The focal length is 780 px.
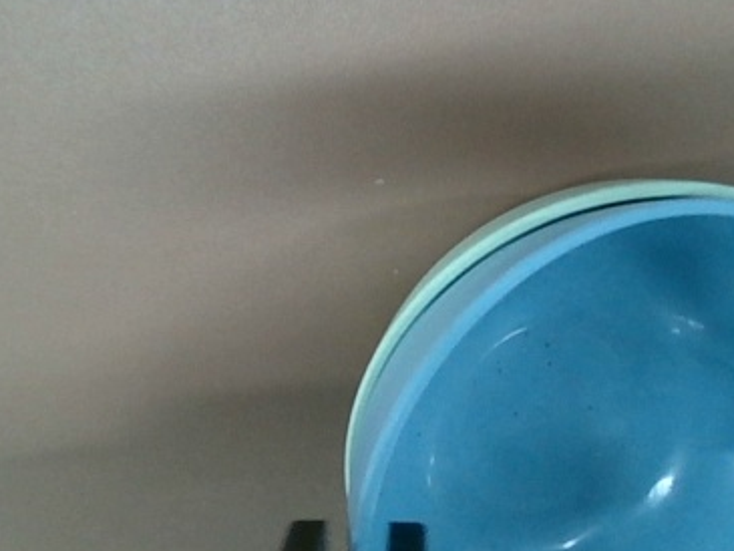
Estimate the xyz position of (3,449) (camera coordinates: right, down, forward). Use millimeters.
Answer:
(-109, 52, 238)

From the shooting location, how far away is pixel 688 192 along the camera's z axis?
20.0 cm

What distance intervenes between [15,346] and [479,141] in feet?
0.468

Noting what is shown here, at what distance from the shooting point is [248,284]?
21.9 cm

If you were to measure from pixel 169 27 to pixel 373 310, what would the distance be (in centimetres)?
9.1

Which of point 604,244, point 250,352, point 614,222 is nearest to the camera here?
point 614,222

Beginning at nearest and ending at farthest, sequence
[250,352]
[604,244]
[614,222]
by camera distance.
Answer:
[614,222]
[604,244]
[250,352]

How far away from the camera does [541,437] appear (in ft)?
0.697

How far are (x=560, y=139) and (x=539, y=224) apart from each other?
0.030m

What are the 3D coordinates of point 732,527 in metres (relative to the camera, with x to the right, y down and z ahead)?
(0.094, 0.065, 0.195)

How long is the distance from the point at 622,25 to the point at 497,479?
124 millimetres

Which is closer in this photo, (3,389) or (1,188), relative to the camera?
(1,188)

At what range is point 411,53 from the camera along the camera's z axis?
197 millimetres

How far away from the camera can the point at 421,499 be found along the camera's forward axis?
0.208 metres

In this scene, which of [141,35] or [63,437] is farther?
[63,437]

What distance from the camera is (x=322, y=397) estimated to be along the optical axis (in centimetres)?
23.1

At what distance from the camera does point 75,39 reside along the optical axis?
7.73 inches

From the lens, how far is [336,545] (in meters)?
0.251

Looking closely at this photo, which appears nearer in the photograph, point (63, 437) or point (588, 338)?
point (588, 338)

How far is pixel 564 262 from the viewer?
19.6 cm

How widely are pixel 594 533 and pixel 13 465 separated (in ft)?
0.565

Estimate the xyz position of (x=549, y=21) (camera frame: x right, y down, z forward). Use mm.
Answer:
(46, -64, 193)

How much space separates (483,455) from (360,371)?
4.3 cm
